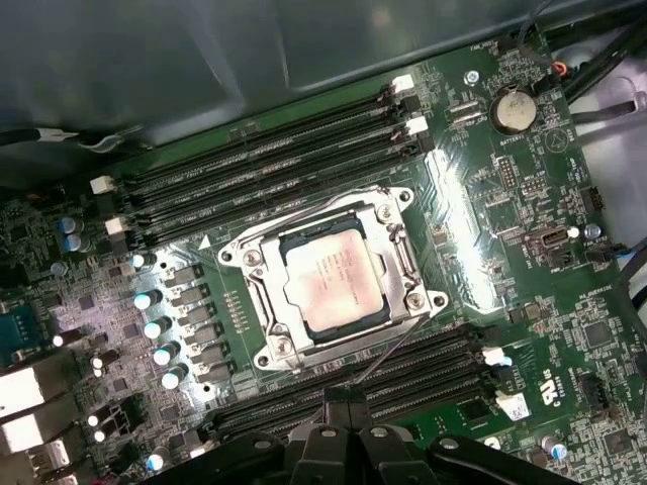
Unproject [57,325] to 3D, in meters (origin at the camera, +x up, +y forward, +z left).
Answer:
(-0.040, 0.200, 0.133)

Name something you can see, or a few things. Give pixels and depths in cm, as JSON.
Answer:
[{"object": "cpu cover", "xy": [390, 237], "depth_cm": 19.7}]

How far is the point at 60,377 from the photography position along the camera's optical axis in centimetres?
18.8

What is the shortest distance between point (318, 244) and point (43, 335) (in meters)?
0.146

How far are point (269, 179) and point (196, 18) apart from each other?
89 mm

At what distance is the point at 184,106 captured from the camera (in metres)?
0.174

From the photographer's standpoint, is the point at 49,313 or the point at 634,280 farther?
the point at 634,280

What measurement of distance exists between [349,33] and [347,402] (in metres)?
0.138

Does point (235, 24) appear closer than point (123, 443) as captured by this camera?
Yes

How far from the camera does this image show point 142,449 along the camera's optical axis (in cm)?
20.2

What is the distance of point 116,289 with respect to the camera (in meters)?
0.201

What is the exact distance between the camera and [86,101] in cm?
14.4

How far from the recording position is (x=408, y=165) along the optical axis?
0.203 meters

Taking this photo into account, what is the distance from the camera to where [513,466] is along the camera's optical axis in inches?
3.77

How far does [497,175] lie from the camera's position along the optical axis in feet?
0.672

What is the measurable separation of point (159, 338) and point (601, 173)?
25.3cm

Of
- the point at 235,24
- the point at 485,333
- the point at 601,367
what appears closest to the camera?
the point at 235,24

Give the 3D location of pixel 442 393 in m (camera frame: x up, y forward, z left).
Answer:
(-0.074, 0.201, -0.061)
